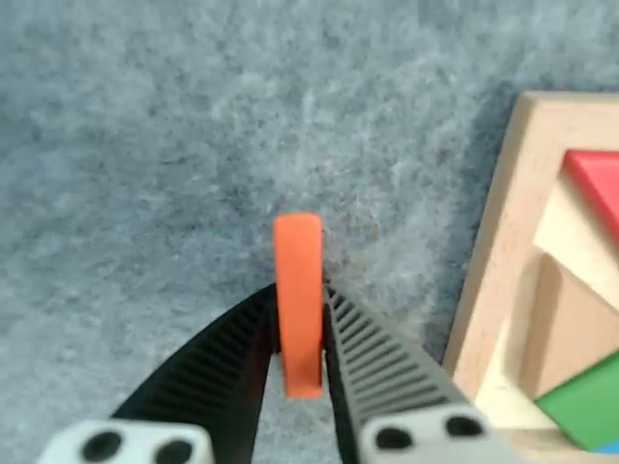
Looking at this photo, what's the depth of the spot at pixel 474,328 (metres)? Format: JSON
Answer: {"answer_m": 0.117}
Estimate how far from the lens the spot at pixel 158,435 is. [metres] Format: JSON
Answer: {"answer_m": 0.073}
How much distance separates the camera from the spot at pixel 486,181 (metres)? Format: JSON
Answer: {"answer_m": 0.099}
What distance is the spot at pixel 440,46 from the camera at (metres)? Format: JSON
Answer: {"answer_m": 0.084}
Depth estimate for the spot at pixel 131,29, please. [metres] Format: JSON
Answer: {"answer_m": 0.084}
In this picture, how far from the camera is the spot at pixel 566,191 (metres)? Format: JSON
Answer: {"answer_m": 0.096}
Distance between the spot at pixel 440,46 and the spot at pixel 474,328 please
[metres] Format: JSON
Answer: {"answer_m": 0.072}
